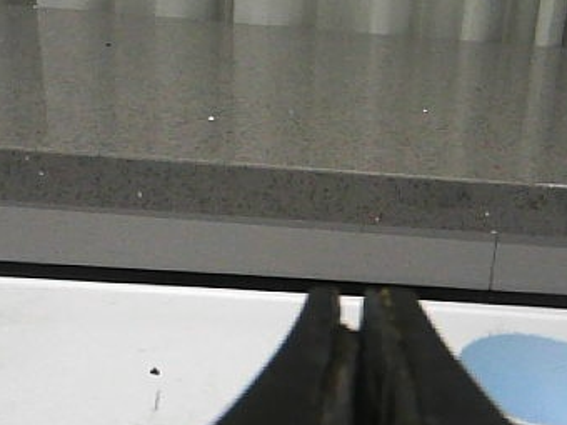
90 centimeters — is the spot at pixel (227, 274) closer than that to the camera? Yes.
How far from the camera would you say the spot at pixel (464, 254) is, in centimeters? Approx. 59.1 centimeters.
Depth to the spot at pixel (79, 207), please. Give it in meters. Approx. 0.597 meters.
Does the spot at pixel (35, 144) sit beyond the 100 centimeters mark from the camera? No.
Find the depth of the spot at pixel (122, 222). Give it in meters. Approx. 0.599 meters.
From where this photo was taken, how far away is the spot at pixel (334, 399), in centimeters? Approx. 9.3 centimeters.
